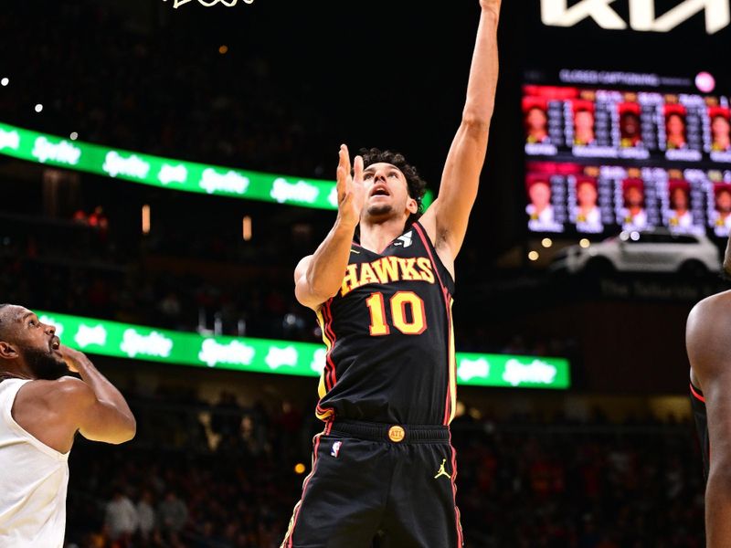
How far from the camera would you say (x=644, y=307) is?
2409cm

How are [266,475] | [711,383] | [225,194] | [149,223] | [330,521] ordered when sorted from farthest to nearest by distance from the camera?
[149,223], [225,194], [266,475], [330,521], [711,383]

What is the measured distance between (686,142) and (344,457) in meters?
15.7

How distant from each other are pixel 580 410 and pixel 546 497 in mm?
6581

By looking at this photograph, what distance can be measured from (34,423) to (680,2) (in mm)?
17573

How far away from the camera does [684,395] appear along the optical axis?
24359mm

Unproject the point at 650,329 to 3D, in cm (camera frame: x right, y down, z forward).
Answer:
(601, 117, 2406)

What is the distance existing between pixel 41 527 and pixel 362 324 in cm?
148

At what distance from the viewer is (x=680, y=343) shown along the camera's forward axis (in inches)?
950

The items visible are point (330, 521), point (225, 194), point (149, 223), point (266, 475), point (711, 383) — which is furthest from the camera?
point (149, 223)

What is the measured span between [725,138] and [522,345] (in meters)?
6.41

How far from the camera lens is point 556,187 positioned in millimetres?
18125

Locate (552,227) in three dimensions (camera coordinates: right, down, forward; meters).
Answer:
(2.93, -0.72, 17.88)

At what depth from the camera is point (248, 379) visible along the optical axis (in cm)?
2494

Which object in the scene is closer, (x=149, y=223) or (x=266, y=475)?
(x=266, y=475)

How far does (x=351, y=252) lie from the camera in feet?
16.0

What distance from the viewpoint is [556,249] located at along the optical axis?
2794 centimetres

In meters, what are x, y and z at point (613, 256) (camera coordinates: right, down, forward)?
(5.25, -0.38, 24.12)

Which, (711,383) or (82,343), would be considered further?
(82,343)

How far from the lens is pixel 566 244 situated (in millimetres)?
27188

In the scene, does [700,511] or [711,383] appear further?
[700,511]

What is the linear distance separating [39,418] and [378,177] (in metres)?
1.78

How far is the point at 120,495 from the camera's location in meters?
15.2
